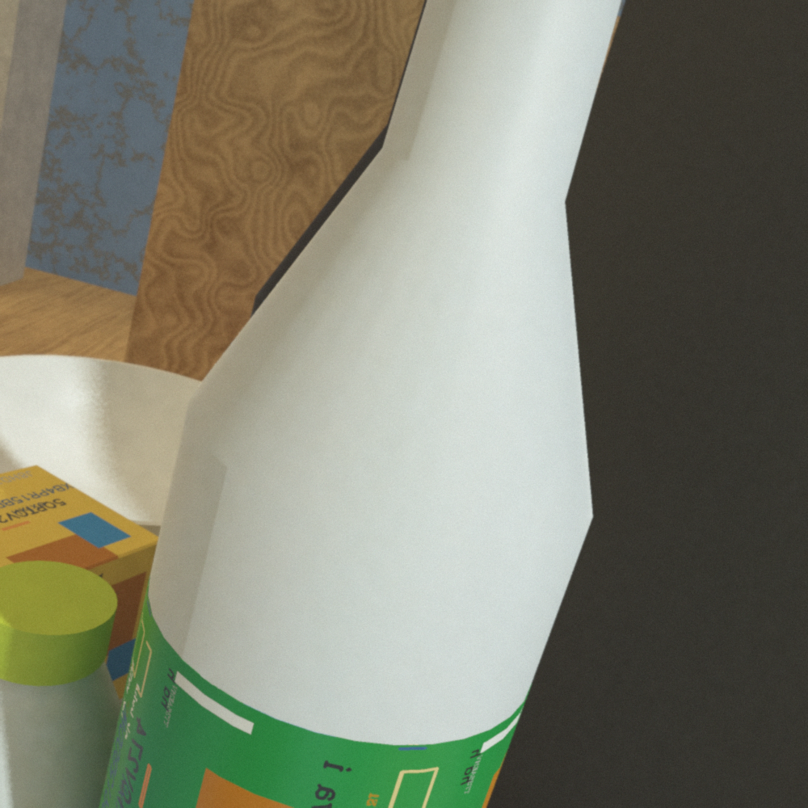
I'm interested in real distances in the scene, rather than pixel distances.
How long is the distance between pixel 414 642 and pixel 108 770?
80 mm

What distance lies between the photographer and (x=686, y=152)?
12.79 inches

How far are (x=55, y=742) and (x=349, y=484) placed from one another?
114mm

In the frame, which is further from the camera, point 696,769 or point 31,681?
point 696,769

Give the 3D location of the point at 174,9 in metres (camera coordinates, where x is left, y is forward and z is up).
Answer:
(0.802, 3.457, 1.381)

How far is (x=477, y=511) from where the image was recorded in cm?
15.0

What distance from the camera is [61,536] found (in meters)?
0.338

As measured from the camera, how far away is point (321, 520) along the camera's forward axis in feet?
0.482

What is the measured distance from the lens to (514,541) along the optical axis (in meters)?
0.153

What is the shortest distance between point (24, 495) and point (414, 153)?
25.7cm

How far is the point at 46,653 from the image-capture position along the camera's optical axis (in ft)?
0.686

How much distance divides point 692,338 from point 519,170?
0.592ft

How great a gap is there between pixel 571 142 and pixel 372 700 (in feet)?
0.306

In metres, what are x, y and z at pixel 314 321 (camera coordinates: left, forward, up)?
(0.014, 0.154, 0.013)

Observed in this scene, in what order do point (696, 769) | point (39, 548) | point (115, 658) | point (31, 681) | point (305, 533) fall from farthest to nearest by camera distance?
point (115, 658)
point (39, 548)
point (696, 769)
point (31, 681)
point (305, 533)

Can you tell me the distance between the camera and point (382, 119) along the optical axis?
771 millimetres

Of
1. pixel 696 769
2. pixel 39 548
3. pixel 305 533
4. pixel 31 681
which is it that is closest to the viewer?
pixel 305 533

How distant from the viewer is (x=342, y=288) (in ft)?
0.504

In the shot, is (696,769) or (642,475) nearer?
(696,769)

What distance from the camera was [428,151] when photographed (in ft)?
0.501

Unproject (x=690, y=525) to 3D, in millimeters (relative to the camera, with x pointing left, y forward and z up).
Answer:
(-90, 310, -38)

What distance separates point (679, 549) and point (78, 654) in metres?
0.187

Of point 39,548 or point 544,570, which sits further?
point 39,548
